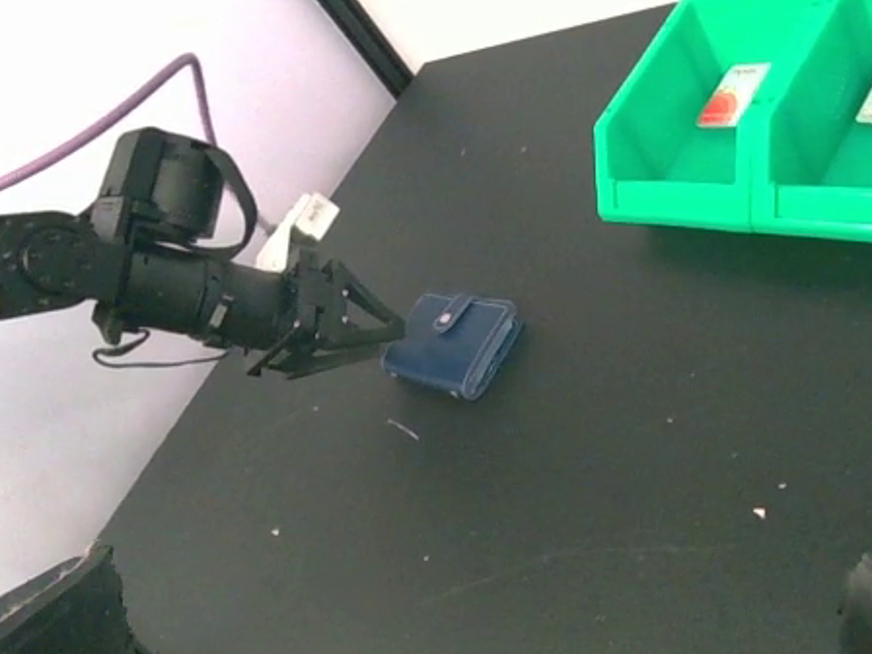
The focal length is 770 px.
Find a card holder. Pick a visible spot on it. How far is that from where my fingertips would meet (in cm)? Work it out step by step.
Where the fingertips would meet: pixel (485, 594), depth ≈ 9.6 cm
Card holder: pixel (460, 335), depth ≈ 57.4 cm
Ahead = object depth - fingertip depth = 57.4 - 9.6 = 47.8 cm
Right of the fingertips ≈ -0.5 cm
Down from the fingertips ≈ -2.9 cm
Distance = sqrt(ahead^2 + right^2 + down^2) = sqrt(47.8^2 + (-0.5)^2 + (-2.9)^2) = 47.9 cm
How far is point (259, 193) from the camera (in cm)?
91.3
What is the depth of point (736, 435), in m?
0.418
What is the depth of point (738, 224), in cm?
47.0
